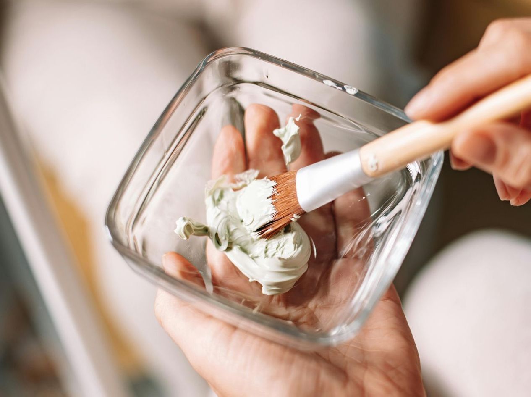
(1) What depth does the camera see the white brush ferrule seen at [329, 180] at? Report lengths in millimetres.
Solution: 293 mm
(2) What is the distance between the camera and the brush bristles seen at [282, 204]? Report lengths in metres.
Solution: 0.310 m
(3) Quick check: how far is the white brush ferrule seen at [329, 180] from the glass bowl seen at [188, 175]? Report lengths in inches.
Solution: 2.9 in
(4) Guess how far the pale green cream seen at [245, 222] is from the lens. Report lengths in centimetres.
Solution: 31.7 cm
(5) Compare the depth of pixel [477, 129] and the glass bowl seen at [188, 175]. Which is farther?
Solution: the glass bowl seen at [188, 175]
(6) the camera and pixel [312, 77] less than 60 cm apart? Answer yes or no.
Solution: yes
